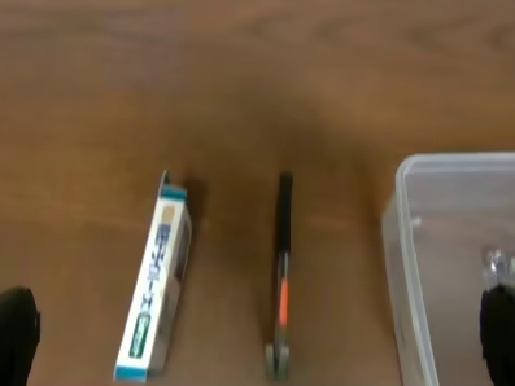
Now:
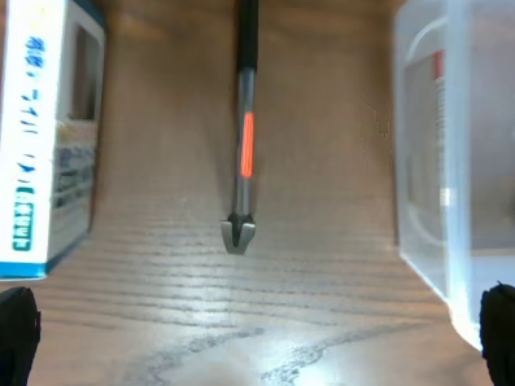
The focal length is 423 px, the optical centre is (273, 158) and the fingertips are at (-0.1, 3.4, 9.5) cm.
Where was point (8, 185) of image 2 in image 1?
[135, 311]
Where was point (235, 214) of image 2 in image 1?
[276, 345]
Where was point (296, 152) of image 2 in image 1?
[320, 313]
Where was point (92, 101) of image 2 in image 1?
[181, 273]
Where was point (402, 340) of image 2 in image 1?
out of view
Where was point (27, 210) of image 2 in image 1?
[143, 329]
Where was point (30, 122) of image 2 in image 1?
[154, 272]
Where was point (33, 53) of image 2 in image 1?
[162, 233]
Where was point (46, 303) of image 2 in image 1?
out of view
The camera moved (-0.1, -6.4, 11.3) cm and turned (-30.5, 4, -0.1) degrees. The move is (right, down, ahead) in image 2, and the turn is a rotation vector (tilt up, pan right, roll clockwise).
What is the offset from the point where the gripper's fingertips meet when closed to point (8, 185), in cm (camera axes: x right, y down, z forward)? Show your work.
Match in image 1: (135, 311)
Lens distortion: small
With the camera's turn undone = (135, 311) rotated by (30.5, -4, 0.1) degrees = (108, 79)
Disparity in y = 79 - 185 = -106 px
Pixels from centre = 79 - 158 = -79 px
Depth = (focal length × move down - pixels from centre × move ahead) / disparity = (423 × (-6.4) - (-79) × 11.3) / (-106) = (-2707.2 - (-892.7)) / (-106) = -1814.5 / (-106) = 17.1 cm
Right of the camera = (x - centre x) × depth / focal length = (8 - 273) × 17.1 / 423 = -10.7 cm
Down from the camera = (y - centre y) × depth / focal length = (185 - 158) × 17.1 / 423 = 1.1 cm
From the fingertips = (right, down, depth) - fingertips = (-10.7, 1.1, 17.1) - (-0.1, 3.4, 9.5) = (-10.6, -2.3, 7.6) cm
Is that point where the fingertips would close? no
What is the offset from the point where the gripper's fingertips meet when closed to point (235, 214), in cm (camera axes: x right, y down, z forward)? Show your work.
Match in image 1: (276, 345)
Lens distortion: small
With the camera's turn undone = (276, 345) rotated by (30.5, -4, 0.1) degrees = (247, 109)
Disparity in y = 109 - 214 = -105 px
Pixels from centre = 109 - 158 = -49 px
Depth = (focal length × move down - pixels from centre × move ahead) / disparity = (423 × (-6.4) - (-49) × 11.3) / (-105) = (-2707.2 - (-553.7)) / (-105) = -2153.5 / (-105) = 20.5 cm
Right of the camera = (x - centre x) × depth / focal length = (235 - 273) × 20.5 / 423 = -1.8 cm
Down from the camera = (y - centre y) × depth / focal length = (214 - 158) × 20.5 / 423 = 2.7 cm
From the fingertips = (right, down, depth) - fingertips = (-1.8, 2.7, 20.5) - (-0.1, 3.4, 9.5) = (-1.7, -0.7, 11.0) cm
Is that point where the fingertips would close? no
